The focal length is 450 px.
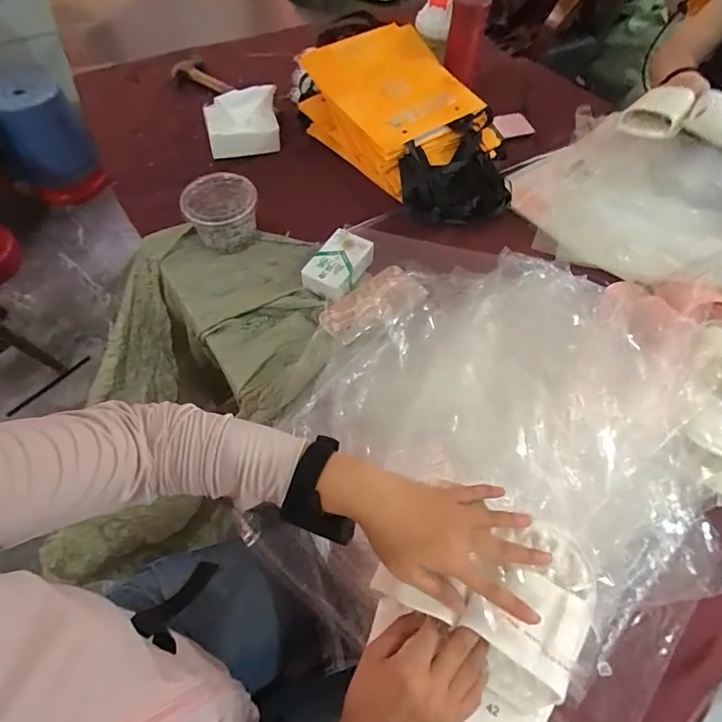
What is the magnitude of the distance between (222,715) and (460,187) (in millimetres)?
739

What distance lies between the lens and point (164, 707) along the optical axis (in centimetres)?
26.8

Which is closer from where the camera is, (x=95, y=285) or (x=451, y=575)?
(x=451, y=575)

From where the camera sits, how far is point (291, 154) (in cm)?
87.4

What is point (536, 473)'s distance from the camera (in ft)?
1.63

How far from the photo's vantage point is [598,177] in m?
0.75

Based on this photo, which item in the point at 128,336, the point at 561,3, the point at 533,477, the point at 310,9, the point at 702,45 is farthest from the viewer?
the point at 561,3

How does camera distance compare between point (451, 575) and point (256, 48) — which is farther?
point (256, 48)

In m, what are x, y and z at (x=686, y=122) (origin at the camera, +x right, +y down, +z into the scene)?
(0.534, -0.391, 0.737)

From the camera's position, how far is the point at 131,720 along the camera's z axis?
0.25m

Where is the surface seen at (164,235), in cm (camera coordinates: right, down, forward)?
(-31.2, -19.9, 71.4)

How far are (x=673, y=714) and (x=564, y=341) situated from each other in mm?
391

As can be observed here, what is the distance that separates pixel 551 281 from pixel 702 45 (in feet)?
2.44

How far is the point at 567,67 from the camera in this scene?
1.58 metres

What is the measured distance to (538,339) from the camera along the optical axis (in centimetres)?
57.4

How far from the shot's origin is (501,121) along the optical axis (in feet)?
2.86

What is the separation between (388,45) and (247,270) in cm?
47.8

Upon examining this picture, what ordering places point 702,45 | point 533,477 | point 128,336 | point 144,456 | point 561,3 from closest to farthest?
1. point 144,456
2. point 533,477
3. point 128,336
4. point 702,45
5. point 561,3

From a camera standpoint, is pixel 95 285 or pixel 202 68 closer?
pixel 202 68

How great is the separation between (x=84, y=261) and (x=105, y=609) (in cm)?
148.6

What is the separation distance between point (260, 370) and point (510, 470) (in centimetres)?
34.2

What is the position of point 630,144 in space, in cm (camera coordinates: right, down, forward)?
(47.4, -38.1, 79.0)

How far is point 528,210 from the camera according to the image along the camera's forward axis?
0.75 m
